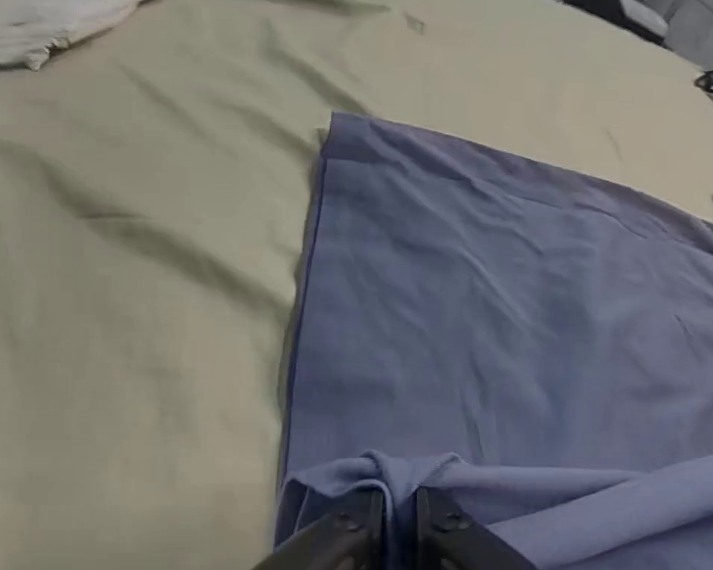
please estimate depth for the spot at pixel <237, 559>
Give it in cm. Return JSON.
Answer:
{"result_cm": 14.1}
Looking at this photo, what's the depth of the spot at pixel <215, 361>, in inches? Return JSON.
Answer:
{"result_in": 7.3}
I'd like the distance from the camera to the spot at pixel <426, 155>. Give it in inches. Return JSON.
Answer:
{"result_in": 11.0}
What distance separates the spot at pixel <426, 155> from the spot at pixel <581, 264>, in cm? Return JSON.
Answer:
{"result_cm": 13.0}
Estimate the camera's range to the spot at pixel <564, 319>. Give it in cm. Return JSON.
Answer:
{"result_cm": 22.7}
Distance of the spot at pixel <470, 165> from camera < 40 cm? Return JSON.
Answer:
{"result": true}
